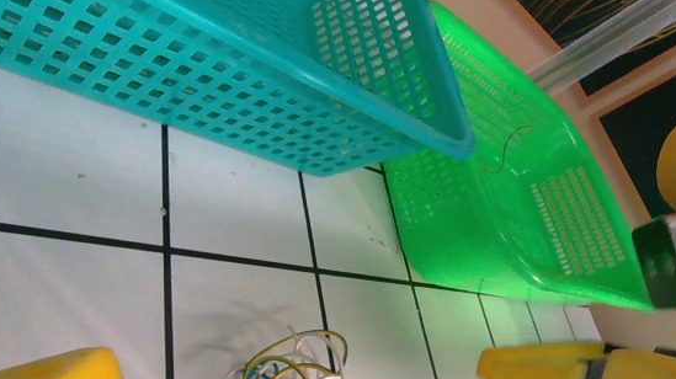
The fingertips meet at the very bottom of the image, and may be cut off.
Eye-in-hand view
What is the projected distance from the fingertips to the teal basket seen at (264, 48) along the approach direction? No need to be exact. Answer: The teal basket seen at (264, 48): 5 in.
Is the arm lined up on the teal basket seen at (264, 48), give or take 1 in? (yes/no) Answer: No
